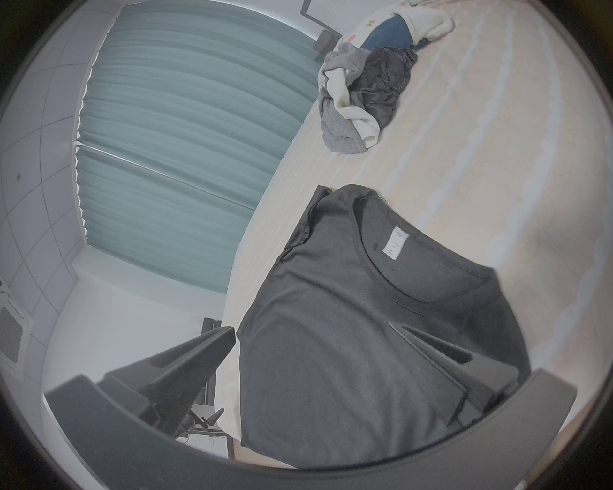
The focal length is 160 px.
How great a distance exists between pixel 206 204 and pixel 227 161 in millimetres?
505

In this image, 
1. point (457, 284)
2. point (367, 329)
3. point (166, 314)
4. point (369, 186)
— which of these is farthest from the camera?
point (166, 314)

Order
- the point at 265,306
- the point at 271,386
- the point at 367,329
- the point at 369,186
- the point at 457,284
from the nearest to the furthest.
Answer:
the point at 457,284 → the point at 367,329 → the point at 369,186 → the point at 271,386 → the point at 265,306

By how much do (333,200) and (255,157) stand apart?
143.5cm

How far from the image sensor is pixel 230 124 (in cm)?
115.8

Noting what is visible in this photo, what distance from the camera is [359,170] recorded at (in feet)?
0.874

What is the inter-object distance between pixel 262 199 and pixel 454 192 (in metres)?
1.245

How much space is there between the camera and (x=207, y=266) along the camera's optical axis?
2.033 m

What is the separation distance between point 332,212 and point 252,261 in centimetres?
57.6

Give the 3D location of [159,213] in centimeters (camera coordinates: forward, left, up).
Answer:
(144.6, 163.1, 35.3)

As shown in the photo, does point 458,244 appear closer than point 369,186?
Yes

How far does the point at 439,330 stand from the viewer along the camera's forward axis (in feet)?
0.329

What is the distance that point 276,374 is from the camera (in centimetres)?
27.1

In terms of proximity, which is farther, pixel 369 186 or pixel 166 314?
pixel 166 314

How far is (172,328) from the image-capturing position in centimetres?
175.5

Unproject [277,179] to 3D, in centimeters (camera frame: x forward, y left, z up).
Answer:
(96.8, 17.4, 40.2)

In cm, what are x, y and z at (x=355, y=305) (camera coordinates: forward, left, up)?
(18.5, -5.8, -7.0)

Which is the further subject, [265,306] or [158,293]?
[158,293]

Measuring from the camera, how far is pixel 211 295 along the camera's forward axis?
235.2 centimetres

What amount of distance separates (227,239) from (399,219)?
1.961 meters

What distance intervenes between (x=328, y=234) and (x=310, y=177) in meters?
0.252

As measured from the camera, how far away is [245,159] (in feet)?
4.502

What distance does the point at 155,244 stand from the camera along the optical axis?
5.369ft
